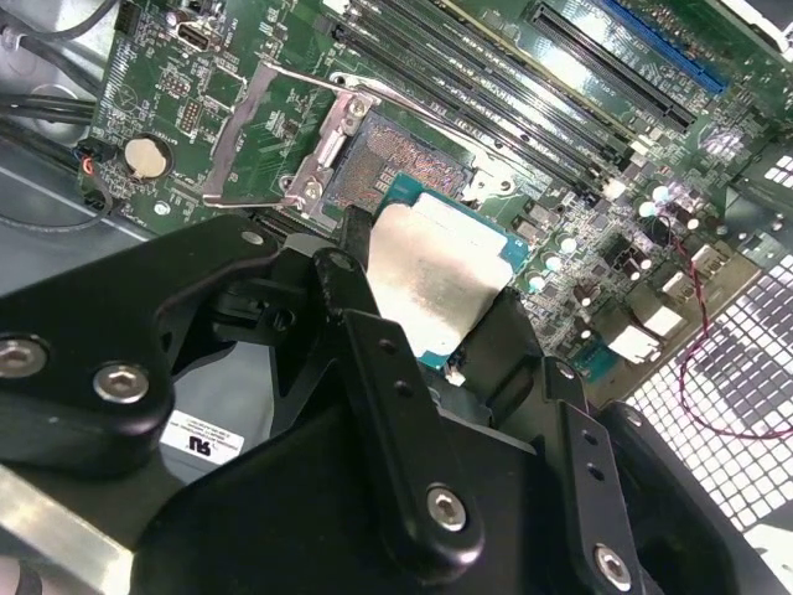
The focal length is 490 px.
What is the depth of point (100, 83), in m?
0.23
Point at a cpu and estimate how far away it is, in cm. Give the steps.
Location: (434, 274)
Edges: (373, 226), (485, 310)
Span in the image = sqrt((485 - 373)^2 + (310 - 226)^2) = 140 px
Actual span: about 4.3 cm
Depth = focal length * actual span / span in the image = 490 * 4.3 / 140 = 15.1 cm
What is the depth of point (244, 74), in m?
0.23
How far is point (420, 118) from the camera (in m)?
0.23
